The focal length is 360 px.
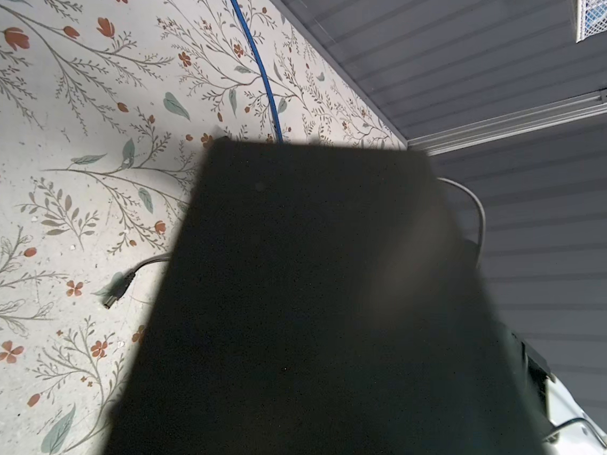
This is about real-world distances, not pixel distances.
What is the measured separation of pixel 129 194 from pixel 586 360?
840 millimetres

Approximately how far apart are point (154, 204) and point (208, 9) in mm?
234

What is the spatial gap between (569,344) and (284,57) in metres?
0.740

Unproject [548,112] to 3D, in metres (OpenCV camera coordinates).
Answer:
(0.544, -0.238, 0.795)

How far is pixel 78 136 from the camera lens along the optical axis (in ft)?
0.974

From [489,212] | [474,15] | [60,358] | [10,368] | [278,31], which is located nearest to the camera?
[10,368]

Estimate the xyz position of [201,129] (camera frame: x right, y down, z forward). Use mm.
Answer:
(-111, -99, 399)

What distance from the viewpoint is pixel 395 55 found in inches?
26.88

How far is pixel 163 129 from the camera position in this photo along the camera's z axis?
14.20 inches

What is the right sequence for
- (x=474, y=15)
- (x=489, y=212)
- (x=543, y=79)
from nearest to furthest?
(x=474, y=15) → (x=543, y=79) → (x=489, y=212)

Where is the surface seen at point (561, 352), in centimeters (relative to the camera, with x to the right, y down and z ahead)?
(52.3, 23.7, 70.9)

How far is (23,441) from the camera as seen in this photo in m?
0.245

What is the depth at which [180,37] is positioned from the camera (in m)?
0.391

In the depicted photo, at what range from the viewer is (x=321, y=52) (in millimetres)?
627

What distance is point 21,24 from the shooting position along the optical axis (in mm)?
275

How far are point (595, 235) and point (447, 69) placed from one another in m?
0.435

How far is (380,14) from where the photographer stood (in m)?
0.597

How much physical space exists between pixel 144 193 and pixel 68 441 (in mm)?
194

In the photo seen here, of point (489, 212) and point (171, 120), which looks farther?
point (489, 212)

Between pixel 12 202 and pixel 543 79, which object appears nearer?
pixel 12 202

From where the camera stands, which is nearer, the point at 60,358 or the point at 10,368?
the point at 10,368

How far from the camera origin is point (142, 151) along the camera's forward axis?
1.119ft

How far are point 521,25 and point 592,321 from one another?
53.7cm
